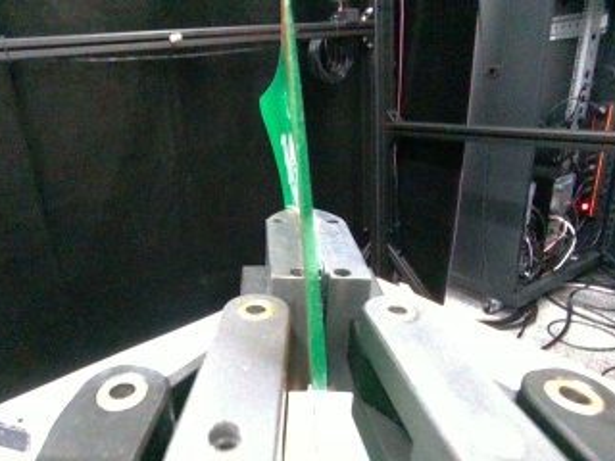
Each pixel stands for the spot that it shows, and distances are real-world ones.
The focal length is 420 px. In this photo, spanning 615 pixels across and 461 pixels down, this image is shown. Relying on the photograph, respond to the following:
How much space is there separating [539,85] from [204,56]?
102.7 centimetres

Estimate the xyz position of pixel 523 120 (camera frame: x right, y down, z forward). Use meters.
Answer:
(0.694, -0.358, 1.421)

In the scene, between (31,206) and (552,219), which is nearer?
(31,206)

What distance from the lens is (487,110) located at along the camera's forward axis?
148.5 cm

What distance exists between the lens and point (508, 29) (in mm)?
1365

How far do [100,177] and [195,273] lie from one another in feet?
1.21

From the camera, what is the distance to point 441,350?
0.209ft

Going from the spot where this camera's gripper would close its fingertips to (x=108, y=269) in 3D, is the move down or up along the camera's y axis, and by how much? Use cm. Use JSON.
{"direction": "down", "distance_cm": 9.3}

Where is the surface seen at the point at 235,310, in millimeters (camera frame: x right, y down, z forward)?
(-13, 14, 72)

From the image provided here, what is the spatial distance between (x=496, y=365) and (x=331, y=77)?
3.535ft

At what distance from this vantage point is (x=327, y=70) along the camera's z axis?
1.31 metres

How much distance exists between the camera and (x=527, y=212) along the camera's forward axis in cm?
153.6

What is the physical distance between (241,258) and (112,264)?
377 mm

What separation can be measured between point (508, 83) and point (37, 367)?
159.8 cm

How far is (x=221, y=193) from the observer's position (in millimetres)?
1168

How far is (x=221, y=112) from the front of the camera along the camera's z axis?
3.661 feet

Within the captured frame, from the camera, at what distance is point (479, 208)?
160.6 cm

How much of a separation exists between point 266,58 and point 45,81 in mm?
573

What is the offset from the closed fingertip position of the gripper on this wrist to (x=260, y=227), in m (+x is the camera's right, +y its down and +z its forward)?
(-0.144, -0.015, 1.162)

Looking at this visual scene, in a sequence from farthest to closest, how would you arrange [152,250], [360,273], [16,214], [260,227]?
[260,227] → [152,250] → [16,214] → [360,273]

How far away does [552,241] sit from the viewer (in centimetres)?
175.6

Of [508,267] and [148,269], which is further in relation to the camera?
[508,267]

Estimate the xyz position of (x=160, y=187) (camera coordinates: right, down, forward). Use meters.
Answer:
(-0.382, -0.112, 1.051)

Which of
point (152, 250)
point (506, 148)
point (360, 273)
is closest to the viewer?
point (360, 273)

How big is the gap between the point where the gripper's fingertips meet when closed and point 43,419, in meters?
0.42

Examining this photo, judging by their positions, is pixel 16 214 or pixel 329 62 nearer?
pixel 16 214

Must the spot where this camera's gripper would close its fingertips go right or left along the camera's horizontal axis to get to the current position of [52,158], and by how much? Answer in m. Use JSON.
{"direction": "left", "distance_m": 0.568}
